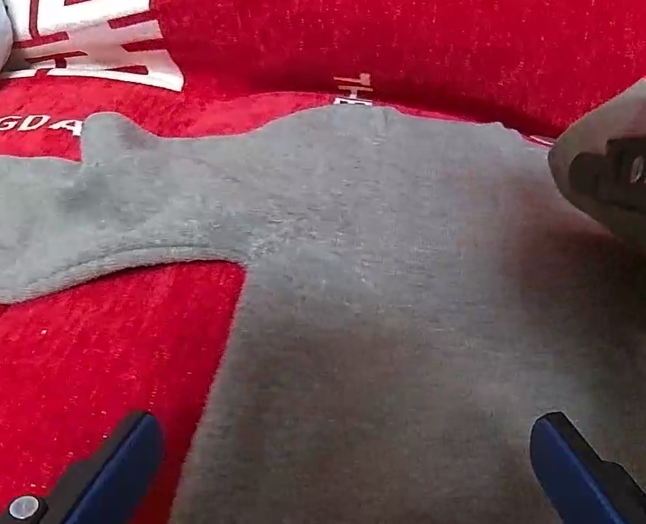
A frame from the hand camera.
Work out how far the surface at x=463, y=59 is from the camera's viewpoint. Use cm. Close to 30.4 centimetres.
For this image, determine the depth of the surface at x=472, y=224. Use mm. Somewhere near 218 millimetres.
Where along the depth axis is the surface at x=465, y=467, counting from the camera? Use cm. 12.5 centimetres from the camera.
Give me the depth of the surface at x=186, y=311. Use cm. Approximately 17.0 centimetres.
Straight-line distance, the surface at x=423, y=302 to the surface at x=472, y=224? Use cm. Close to 6.7 centimetres.
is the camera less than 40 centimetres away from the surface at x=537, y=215 yes
